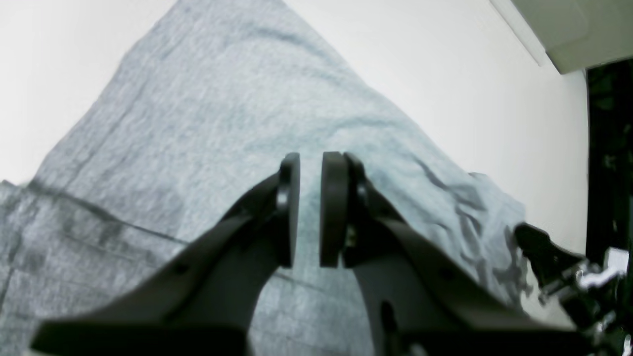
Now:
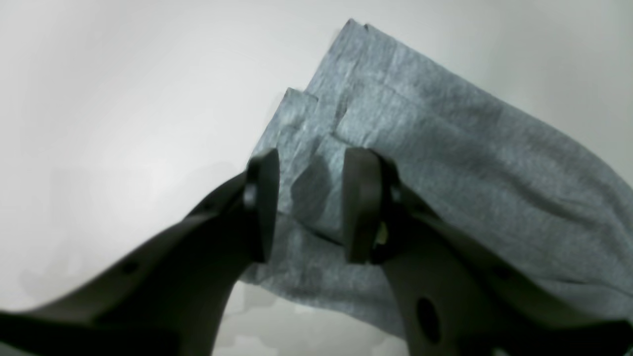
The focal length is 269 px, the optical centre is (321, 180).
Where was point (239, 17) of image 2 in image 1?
[14, 53]
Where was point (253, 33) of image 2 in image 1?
[31, 71]
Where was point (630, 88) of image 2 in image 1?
[395, 157]
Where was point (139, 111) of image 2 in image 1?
out of view
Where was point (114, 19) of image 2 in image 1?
out of view
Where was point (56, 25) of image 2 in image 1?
out of view
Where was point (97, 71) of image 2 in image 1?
out of view
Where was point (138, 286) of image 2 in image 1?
on the gripper
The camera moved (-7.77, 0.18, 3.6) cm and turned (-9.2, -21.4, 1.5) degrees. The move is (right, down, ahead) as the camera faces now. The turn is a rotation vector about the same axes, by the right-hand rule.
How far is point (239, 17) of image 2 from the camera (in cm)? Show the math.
Match in image 1: (14, 53)
Lens distortion: too large to triangulate
Estimated depth ≈ 19.4 cm
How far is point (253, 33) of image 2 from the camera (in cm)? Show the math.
Match in image 1: (31, 71)
Lens distortion: too large to triangulate
Estimated depth ≈ 19.6 cm
